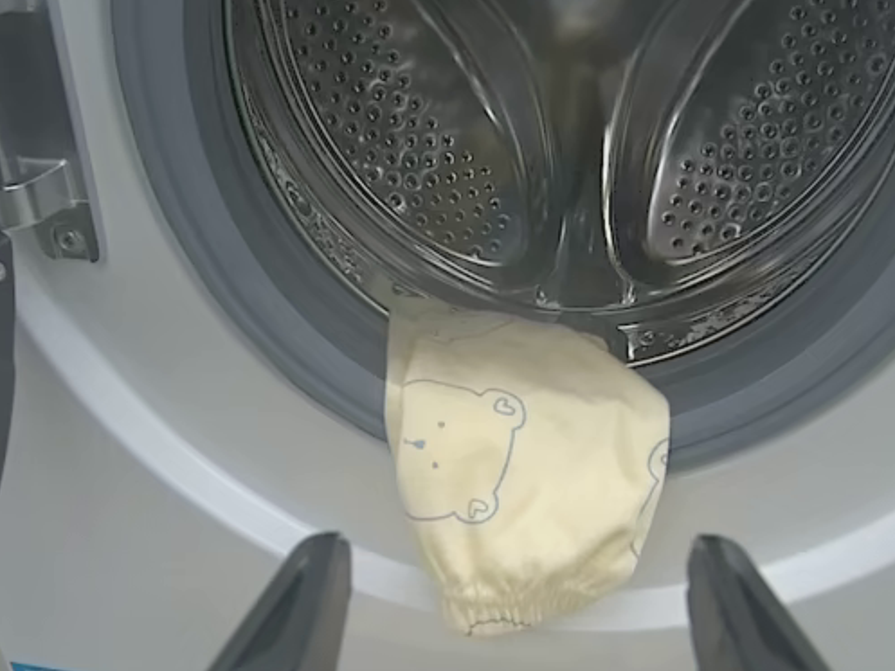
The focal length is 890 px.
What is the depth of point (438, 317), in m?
0.400
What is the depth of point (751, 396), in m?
0.369
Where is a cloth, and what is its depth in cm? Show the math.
Pixel: (528, 421)
Edge pixels: (515, 627), (532, 322)
Size in pixels = √((532 − 515)² + (627 − 322)²) = 305 px
Physical size ≈ 13.7 cm
Distance from the camera = focal length × physical size / size in pixels = 890 × 13.7 / 305 = 40.0 cm
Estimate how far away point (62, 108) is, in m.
0.323
